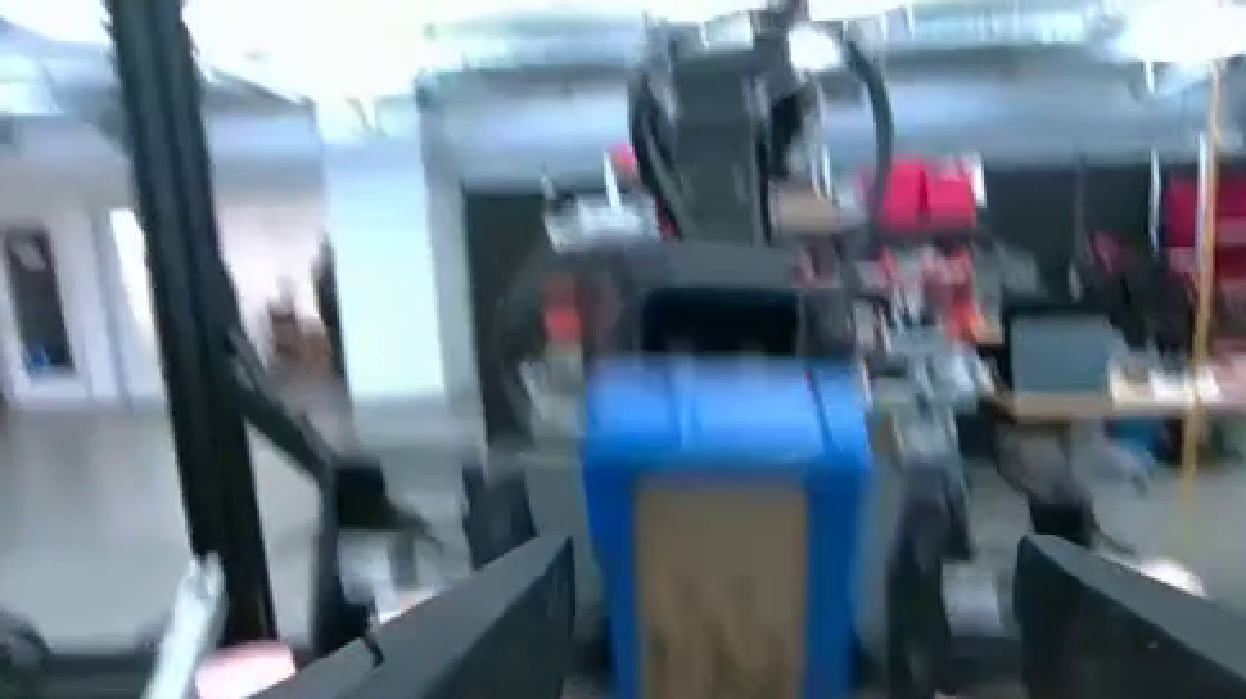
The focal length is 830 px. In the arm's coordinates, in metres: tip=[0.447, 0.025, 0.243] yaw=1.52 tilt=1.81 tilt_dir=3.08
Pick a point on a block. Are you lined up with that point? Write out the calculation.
Block: at (723, 576)
Going straight down, the gripper lands at: (793, 595)
Offset right in the image ≈ -0.009 m
Offset up in the image ≈ -0.003 m
Image right, in the arm's axes = (cos(yaw), sin(yaw)) = (cos(1.52), sin(1.52)) = (0.051, 0.999)
Image up, in the arm's axes = (-sin(yaw), cos(yaw)) = (-0.999, 0.051)
Move = offset right × image right + offset up × image up = -0.009 × (0.051, 0.999) + (-0.003) × (-0.999, 0.051) = (0.003, -0.009) m
Goal = tip + move = (0.447, 0.025) + (0.003, -0.009) = (0.450, 0.016) m
Length of the move = √(0.003² + (-0.009)²) = 0.009 m
Lined up (within 0.02 m)? 0.009 < 0.02, so yes
